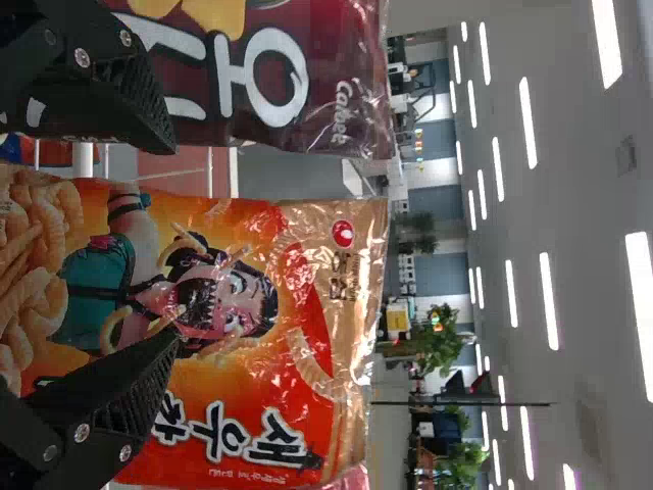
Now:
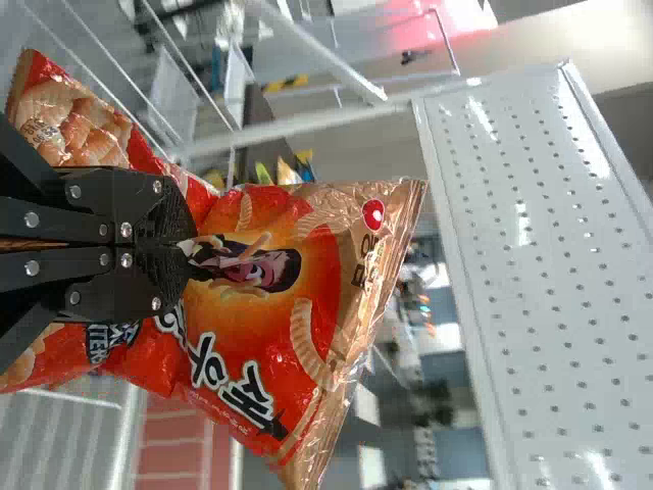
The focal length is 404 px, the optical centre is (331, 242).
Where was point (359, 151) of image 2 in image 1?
out of view
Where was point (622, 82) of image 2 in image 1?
out of view
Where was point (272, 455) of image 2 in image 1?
moved
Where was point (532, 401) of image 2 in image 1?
out of view
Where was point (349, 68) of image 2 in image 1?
out of view
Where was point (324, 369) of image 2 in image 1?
moved
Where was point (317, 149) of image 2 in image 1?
out of view
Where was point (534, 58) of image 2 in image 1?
out of view
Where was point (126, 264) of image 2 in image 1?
moved
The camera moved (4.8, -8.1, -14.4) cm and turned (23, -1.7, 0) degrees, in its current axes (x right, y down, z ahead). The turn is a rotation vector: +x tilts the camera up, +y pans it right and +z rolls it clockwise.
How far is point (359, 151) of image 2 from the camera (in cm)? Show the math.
Same point in image 1: out of view, so can't triangulate
Estimated depth ≈ 213.6 cm
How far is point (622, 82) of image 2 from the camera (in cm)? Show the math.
Same point in image 1: out of view, so can't triangulate
Estimated depth ≈ 171.7 cm
